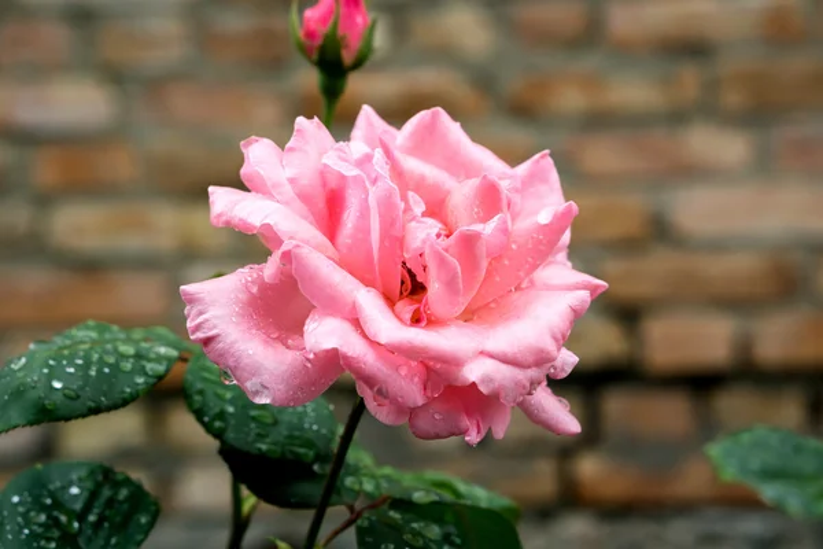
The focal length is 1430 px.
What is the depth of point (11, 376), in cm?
39.0
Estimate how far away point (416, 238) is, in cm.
36.5
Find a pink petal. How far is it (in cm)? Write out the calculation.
Pixel: (258, 335)
Edge pixels: (198, 283), (320, 394)
Apparent size = sqrt((320 - 198)^2 + (394 - 283)^2) = 165 px
True size ≈ 4.1 cm
Distance = focal length * true size / apparent size = 1430 * 4.1 / 165 = 35.5 cm
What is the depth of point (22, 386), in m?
0.39
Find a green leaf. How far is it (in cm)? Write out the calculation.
Pixel: (257, 419)
Edge pixels: (183, 387), (332, 449)
Apparent size = sqrt((332 - 183)^2 + (449 - 387)^2) = 161 px
True size ≈ 4.7 cm
Distance = focal length * true size / apparent size = 1430 * 4.7 / 161 = 41.7 cm
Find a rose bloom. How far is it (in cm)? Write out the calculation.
Pixel: (399, 276)
Edge pixels: (214, 223), (580, 313)
Apparent size = sqrt((580 - 214)^2 + (313 - 223)^2) = 377 px
True size ≈ 9.6 cm
Distance = focal length * true size / apparent size = 1430 * 9.6 / 377 = 36.4 cm
